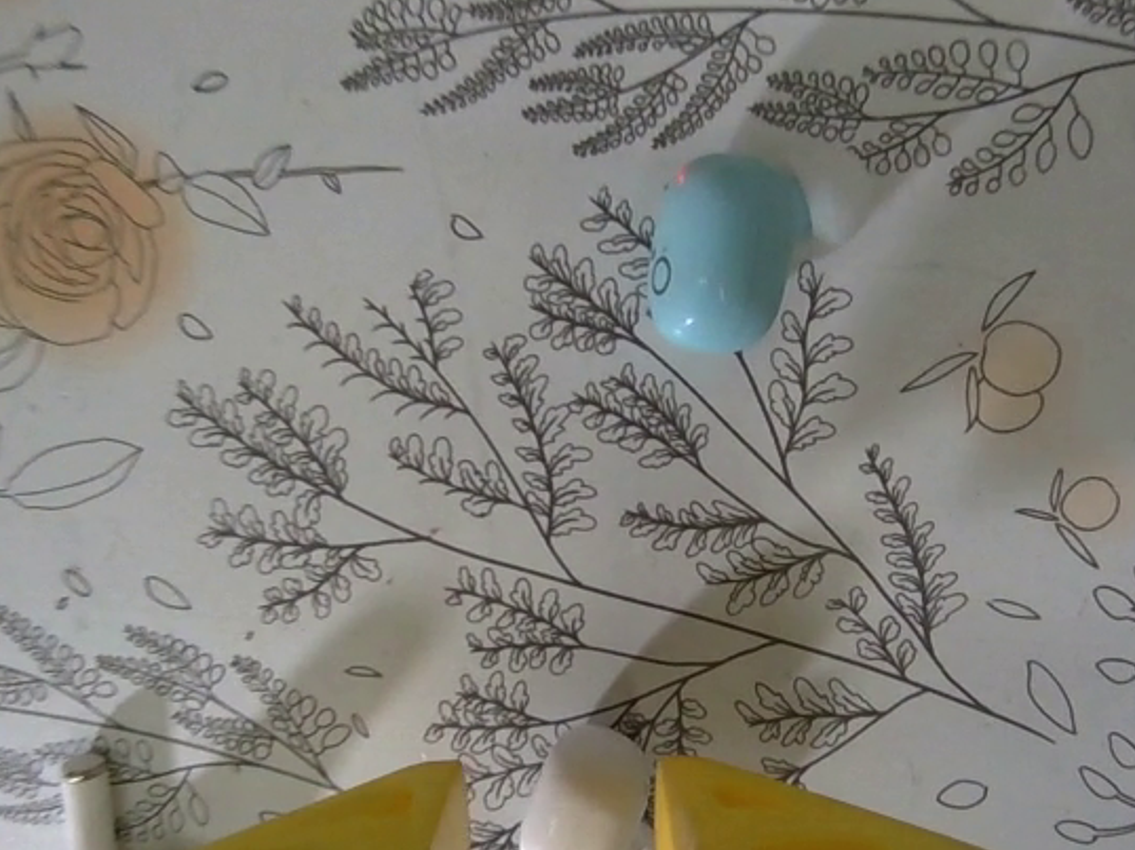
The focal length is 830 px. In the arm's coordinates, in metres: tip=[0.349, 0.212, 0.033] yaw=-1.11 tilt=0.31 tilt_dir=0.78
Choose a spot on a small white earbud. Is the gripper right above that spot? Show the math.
Small white earbud: pixel (593, 800)
Where the gripper would land: (567, 773)
Error right in the picture ≈ 0.003 m
Error up in the picture ≈ -0.003 m
Picture right, in the arm's axes = (cos(yaw), sin(yaw)) = (cos(-1.11), sin(-1.11)) = (0.445, -0.896)
Picture up, in the arm's axes = (-sin(yaw), cos(yaw)) = (0.896, 0.445)
Move = error right × picture right + error up × picture up = 0.003 × (0.445, -0.896) + (-0.003) × (0.896, 0.445) = (-0.001, -0.004) m
Goal = tip + move = (0.349, 0.212) + (-0.001, -0.004) = (0.348, 0.208) m
Distance to move = √((-0.001)² + (-0.004)²) = 0.004 m
Lined up (within 0.02 m)? 0.004 < 0.02, so yes
